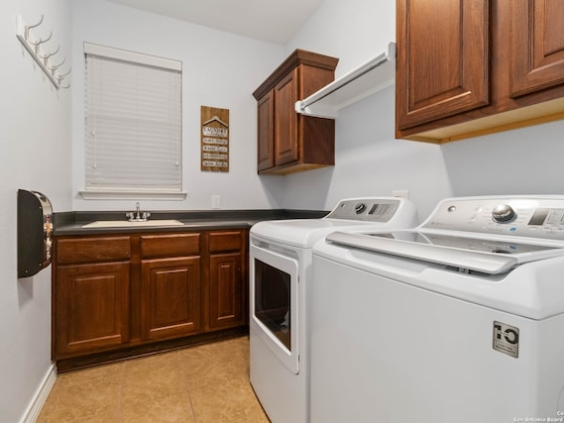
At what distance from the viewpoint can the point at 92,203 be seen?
2.45m

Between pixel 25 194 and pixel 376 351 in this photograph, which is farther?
pixel 25 194

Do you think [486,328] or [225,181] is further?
[225,181]

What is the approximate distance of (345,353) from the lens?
95 centimetres

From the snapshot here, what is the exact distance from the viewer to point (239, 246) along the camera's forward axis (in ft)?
7.80

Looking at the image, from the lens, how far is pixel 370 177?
1.99m

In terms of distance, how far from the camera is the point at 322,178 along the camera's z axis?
251 cm

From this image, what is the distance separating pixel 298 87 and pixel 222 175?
3.71 feet

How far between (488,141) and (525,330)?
42.0 inches

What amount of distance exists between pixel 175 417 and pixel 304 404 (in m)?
0.80

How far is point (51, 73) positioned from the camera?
5.93 feet

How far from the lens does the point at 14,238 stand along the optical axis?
132 centimetres

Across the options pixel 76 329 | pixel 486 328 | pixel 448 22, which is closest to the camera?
pixel 486 328

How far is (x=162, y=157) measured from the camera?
2.67 meters

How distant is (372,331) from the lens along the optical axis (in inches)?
33.0

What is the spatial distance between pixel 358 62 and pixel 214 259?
1743 millimetres

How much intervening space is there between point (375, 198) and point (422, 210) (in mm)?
255

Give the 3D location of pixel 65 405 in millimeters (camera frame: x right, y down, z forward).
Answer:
(-1165, 1047, 1622)

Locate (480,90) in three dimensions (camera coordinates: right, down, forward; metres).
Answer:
(0.67, -0.41, 1.02)

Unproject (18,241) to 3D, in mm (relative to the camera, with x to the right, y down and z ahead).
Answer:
(-1187, 134, 1353)

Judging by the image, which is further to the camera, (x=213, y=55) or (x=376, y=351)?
(x=213, y=55)

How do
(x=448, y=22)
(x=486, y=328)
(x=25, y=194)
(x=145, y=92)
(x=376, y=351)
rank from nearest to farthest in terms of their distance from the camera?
(x=486, y=328)
(x=376, y=351)
(x=448, y=22)
(x=25, y=194)
(x=145, y=92)

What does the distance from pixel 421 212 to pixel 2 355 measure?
2.01 metres
